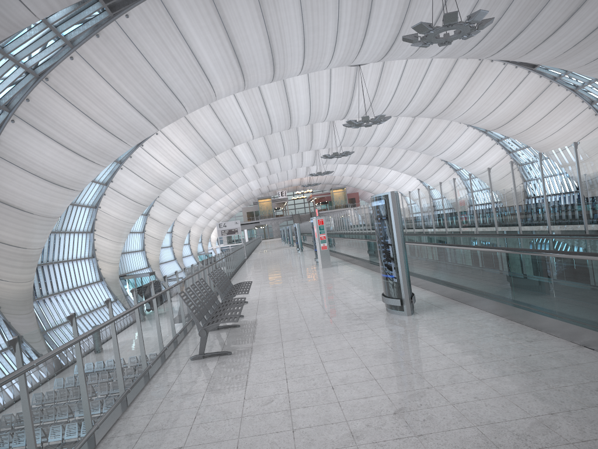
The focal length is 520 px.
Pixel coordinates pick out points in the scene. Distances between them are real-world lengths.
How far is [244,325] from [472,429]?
18.7 feet

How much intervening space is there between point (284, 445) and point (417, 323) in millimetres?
3900

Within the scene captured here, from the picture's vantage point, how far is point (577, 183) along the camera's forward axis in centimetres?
749

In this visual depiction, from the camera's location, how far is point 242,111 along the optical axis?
4491cm

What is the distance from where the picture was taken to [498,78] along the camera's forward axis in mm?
45203

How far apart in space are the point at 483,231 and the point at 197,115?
35.8 meters

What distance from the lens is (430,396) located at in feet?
14.0

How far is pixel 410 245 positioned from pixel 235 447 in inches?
316

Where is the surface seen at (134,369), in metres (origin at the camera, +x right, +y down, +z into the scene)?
(-1.87, 1.63, 5.86)

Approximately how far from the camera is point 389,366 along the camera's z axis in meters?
5.28

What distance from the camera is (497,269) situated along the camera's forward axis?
276 inches

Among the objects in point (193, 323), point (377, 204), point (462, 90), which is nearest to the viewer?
point (377, 204)

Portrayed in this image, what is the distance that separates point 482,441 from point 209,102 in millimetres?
32858

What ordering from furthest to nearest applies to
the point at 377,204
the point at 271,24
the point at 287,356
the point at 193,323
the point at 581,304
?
the point at 271,24
the point at 193,323
the point at 377,204
the point at 287,356
the point at 581,304

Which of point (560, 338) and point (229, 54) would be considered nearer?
point (560, 338)

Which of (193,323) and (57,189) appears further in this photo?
(57,189)

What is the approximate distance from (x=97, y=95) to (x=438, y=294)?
904 inches

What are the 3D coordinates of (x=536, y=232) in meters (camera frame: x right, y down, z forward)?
(4.05, 0.13, 8.83)

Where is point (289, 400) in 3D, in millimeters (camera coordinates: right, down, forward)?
(-86, 1580, 4648)

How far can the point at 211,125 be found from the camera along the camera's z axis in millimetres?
45000

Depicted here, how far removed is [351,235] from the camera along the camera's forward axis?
26807mm

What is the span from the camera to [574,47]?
106ft

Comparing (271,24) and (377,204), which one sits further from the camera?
(271,24)
